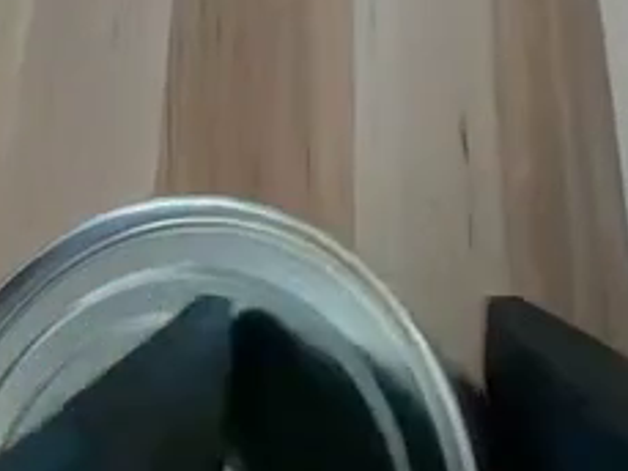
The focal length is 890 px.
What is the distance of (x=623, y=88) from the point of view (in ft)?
0.39

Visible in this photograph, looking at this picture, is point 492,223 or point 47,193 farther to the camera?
point 47,193

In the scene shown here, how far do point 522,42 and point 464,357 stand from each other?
1.79 inches

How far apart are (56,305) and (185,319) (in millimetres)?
28

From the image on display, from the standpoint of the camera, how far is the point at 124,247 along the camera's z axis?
115 mm

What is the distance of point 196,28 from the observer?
15.6 cm

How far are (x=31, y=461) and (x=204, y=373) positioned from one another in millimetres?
22

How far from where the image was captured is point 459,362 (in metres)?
0.12

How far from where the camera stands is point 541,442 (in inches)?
3.49

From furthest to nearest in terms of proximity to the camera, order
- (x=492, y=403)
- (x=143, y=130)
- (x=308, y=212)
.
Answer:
1. (x=143, y=130)
2. (x=308, y=212)
3. (x=492, y=403)

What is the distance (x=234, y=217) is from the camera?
110 mm

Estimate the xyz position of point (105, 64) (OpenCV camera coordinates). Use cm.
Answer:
(-3.9, -3.2, 16.5)

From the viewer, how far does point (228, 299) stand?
107 millimetres

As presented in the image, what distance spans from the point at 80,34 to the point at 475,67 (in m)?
0.08

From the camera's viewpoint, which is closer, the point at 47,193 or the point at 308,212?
the point at 308,212

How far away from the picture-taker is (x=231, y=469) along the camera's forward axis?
0.333 feet

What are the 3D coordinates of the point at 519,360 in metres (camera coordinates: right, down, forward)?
(0.021, 0.013, 0.093)

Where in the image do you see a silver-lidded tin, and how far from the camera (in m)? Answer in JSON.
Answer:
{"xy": [64, 343], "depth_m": 0.116}
